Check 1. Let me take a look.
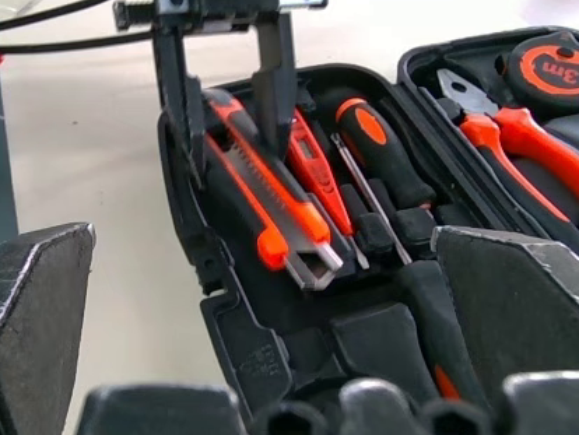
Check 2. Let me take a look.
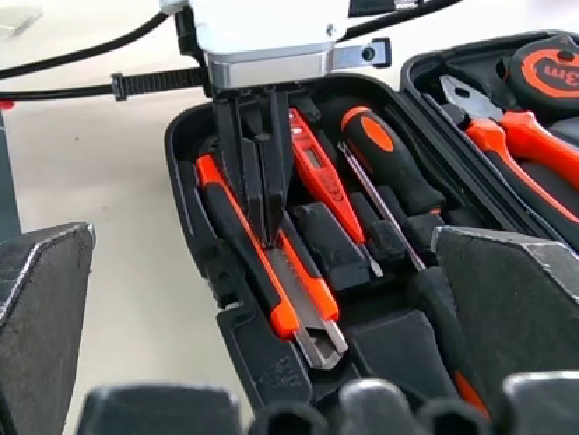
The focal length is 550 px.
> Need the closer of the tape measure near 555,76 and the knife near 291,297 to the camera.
knife
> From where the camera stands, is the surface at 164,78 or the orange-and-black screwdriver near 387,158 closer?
surface at 164,78
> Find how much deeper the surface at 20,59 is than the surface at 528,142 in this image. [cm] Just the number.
7.4
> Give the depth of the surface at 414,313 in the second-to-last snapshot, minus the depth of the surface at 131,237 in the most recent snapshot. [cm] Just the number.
-3.6
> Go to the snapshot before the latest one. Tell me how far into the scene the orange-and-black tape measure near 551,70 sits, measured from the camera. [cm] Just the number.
33.6
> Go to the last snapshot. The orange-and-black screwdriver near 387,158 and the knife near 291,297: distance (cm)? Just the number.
9.8
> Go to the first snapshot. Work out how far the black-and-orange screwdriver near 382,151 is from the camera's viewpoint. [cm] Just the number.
29.4
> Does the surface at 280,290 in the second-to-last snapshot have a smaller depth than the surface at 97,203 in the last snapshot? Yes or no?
Yes
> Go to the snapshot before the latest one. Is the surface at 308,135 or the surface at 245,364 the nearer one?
surface at 245,364
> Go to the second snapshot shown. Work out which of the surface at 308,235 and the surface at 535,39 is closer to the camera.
surface at 308,235
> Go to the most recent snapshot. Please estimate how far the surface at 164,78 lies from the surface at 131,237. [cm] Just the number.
8.1
